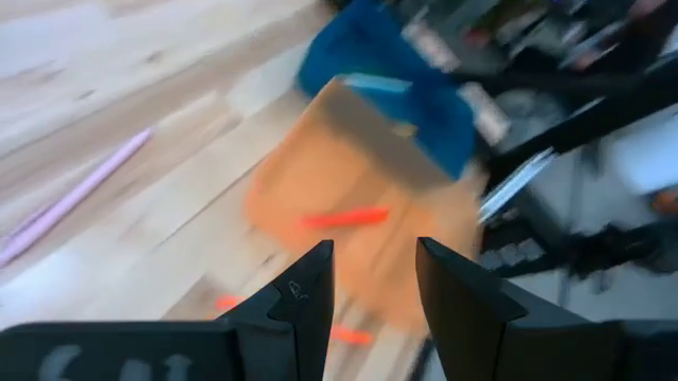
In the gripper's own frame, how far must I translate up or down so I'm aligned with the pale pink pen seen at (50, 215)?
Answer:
down by 0.045 m
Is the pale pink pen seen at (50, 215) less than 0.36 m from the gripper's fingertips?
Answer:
yes
